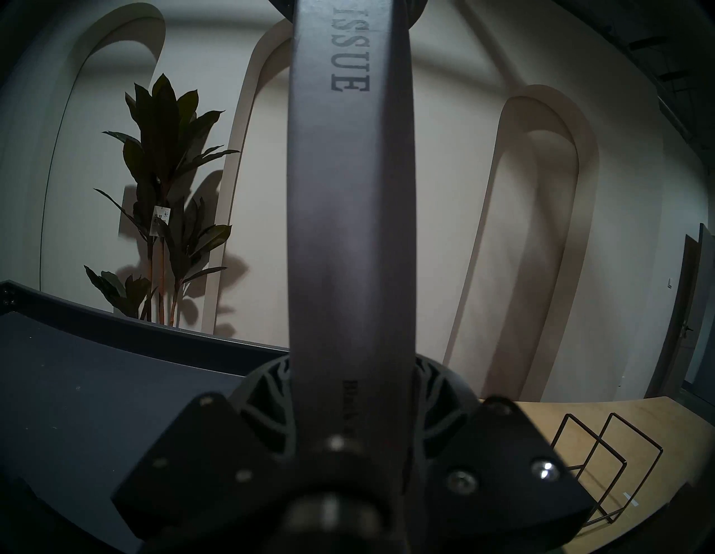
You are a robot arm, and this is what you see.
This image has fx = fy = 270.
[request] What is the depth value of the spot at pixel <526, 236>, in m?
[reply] 1.640 m
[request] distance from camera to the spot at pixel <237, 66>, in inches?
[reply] 44.6 in
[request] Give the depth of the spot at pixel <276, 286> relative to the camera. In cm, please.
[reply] 152.0 cm
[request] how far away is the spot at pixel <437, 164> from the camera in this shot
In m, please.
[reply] 1.322 m
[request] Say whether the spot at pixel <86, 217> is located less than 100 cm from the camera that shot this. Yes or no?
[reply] no
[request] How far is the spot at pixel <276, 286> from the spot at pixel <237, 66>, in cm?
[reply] 112.8 cm
